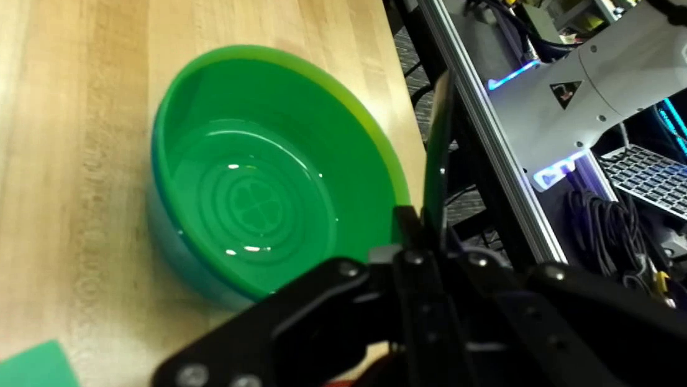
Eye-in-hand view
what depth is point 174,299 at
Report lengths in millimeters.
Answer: 198 millimeters
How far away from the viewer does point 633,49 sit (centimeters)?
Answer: 53.4 centimeters
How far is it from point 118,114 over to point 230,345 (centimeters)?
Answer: 17.1 centimeters
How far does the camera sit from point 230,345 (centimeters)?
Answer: 9.0 centimeters
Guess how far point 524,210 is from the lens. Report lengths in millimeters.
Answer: 591 millimeters
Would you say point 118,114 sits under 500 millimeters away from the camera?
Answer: yep
